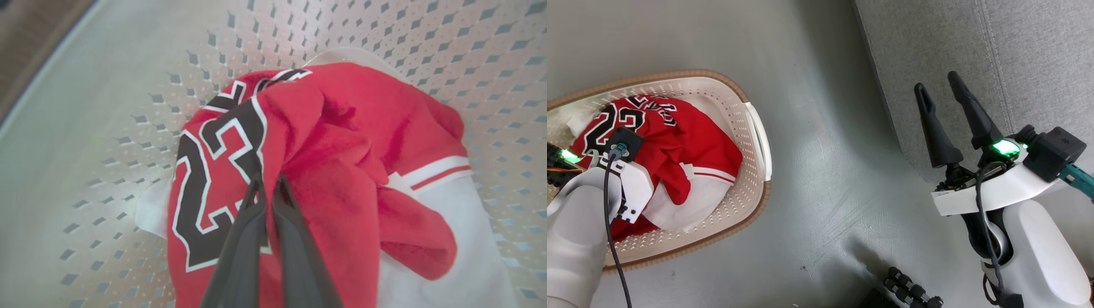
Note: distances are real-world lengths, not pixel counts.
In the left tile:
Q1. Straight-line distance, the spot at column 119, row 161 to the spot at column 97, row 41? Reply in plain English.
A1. The distance is about 6.3 cm.

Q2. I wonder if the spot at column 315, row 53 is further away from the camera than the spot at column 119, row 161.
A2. Yes

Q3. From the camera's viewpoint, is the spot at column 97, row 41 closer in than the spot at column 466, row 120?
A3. Yes

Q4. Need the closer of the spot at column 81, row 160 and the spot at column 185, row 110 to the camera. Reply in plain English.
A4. The spot at column 81, row 160 is in front.

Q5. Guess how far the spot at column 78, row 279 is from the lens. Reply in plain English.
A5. Maybe 11.1 cm.

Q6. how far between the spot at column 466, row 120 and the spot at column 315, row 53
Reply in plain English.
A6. I'd say 11.4 cm.

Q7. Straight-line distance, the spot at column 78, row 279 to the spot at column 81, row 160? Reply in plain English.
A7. Just about 8.0 cm.

